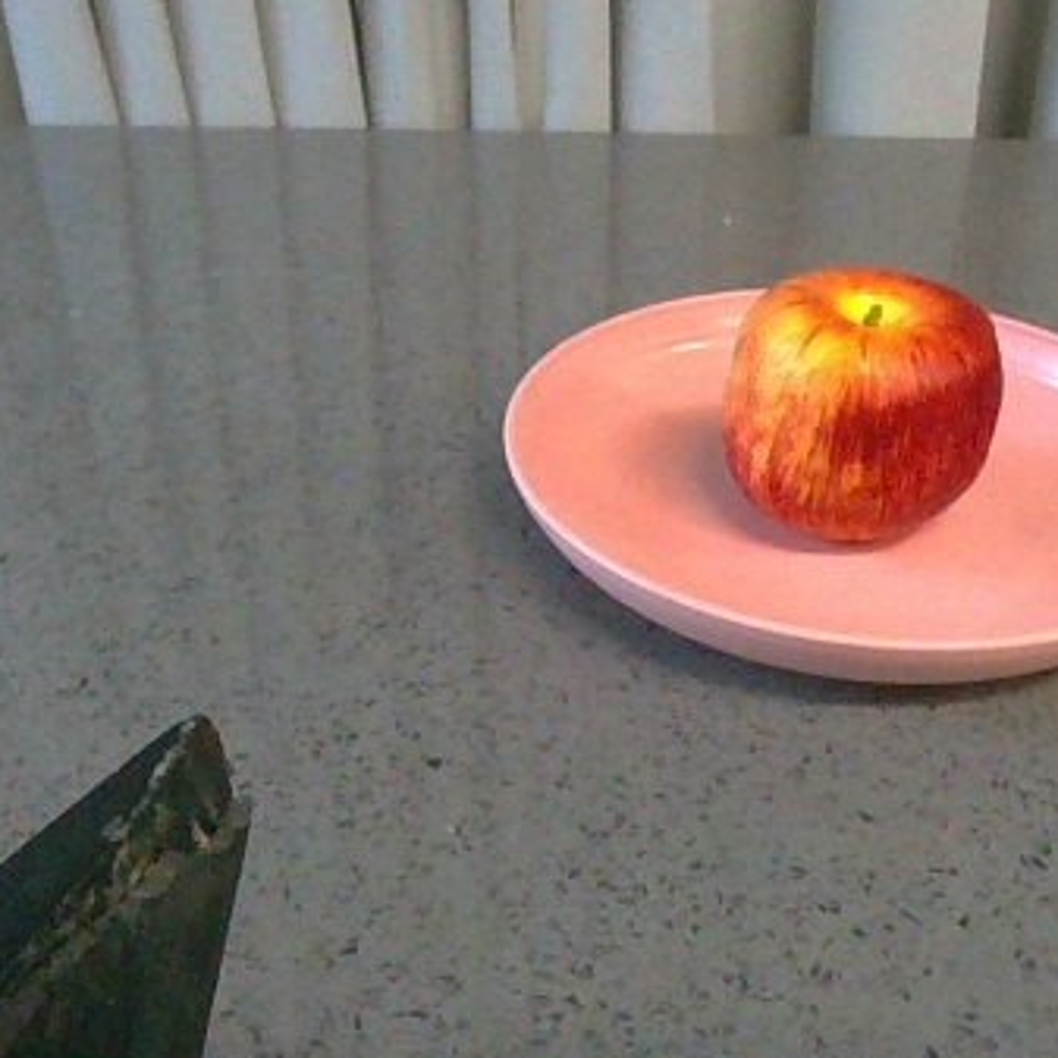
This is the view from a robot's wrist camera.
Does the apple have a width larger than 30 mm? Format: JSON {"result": true}
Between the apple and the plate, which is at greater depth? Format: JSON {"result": "plate"}
